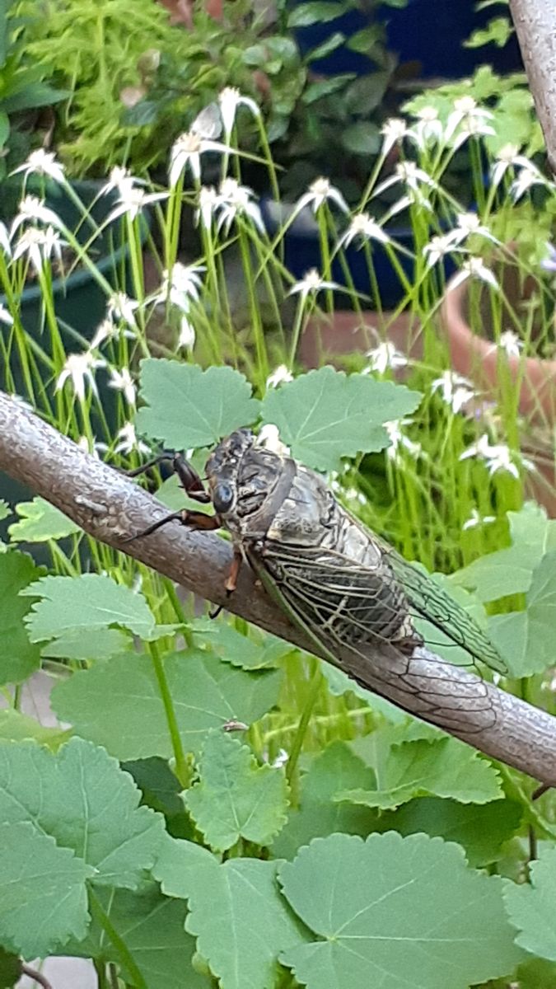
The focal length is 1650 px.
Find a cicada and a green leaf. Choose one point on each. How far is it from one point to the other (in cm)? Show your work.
Cicada: pixel (321, 557), depth ≈ 23.7 cm
Green leaf: pixel (141, 703), depth ≈ 25.7 cm
Difference in the image plane ≈ 3.6 cm
Depth difference = 25.7 - 23.7 = 2.0 cm
Straight-line distance = √(difference in the image plane² + depth difference²) = √(3.6² + 2.0²) = 4.1 cm
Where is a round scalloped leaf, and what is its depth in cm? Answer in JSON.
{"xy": [335, 415], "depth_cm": 26.0}
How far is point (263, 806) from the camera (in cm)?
23.0
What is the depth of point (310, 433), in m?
0.258
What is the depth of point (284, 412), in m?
0.260
